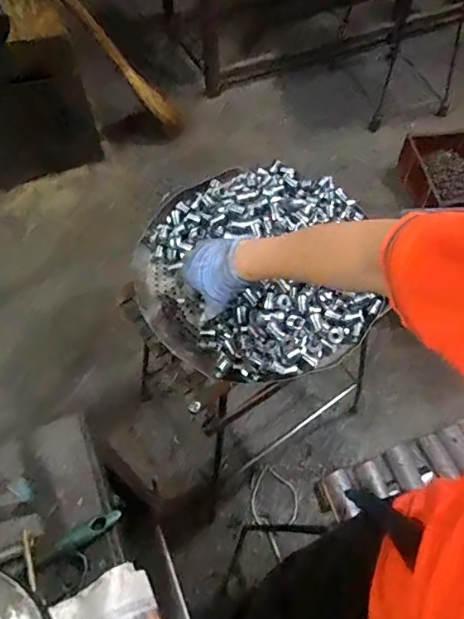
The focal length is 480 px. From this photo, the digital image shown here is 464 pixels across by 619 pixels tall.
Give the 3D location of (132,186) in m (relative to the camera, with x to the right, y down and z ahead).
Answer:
(-0.376, -0.471, 1.818)

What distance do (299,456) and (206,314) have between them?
2.449 feet

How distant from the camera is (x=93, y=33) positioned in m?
1.426

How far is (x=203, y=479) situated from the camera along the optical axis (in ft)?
4.115

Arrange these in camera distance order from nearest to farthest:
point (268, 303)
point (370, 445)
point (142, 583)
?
point (142, 583) < point (268, 303) < point (370, 445)

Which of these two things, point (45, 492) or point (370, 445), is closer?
point (45, 492)

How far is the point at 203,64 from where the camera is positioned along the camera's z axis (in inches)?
79.63

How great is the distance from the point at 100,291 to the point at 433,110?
158.1cm

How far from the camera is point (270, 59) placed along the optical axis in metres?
1.967

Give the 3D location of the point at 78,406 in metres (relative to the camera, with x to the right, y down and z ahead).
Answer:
(-0.432, 0.270, 1.416)

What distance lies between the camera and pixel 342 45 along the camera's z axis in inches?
79.42

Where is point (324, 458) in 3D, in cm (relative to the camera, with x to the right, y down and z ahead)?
(24.5, 38.4, 127.8)

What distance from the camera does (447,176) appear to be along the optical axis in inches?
61.92

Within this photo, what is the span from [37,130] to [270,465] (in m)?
1.313

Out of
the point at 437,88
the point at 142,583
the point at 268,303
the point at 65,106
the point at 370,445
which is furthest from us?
the point at 437,88

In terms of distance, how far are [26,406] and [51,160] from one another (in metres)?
0.872

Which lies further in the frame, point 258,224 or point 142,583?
point 258,224

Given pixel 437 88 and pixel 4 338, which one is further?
pixel 437 88

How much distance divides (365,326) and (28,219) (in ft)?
4.899

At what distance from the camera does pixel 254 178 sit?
0.800 meters

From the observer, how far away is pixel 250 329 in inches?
25.99

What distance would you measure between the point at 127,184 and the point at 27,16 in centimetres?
62.6

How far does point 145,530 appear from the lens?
3.268ft
